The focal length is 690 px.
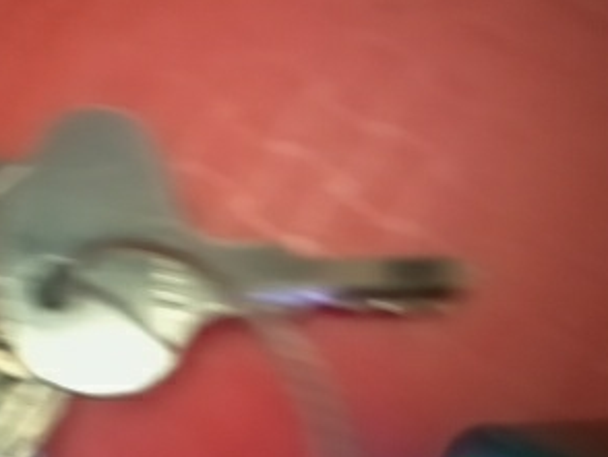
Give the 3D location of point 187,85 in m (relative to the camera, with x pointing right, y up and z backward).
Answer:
(-0.014, 0.017, -0.083)

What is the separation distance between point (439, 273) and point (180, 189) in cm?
3.1

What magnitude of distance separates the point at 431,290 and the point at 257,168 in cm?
2.4

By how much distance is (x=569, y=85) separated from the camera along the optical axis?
8.3cm

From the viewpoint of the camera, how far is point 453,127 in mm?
82

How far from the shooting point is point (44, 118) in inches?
3.24

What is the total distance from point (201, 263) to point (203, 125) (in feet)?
0.056

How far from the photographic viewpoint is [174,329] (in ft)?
0.246

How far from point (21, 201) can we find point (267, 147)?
0.098 feet

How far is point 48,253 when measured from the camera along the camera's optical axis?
7.6 cm

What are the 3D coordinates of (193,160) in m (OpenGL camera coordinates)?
(-0.013, 0.008, -0.081)

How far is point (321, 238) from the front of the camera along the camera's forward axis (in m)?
0.079

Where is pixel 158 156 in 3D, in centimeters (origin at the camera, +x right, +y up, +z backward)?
(-1.7, 0.9, -8.1)

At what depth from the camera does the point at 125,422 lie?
7.5cm

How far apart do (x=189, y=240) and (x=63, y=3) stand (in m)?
0.036

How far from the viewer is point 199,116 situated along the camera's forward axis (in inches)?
3.24

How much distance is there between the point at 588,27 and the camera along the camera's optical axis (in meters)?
0.085
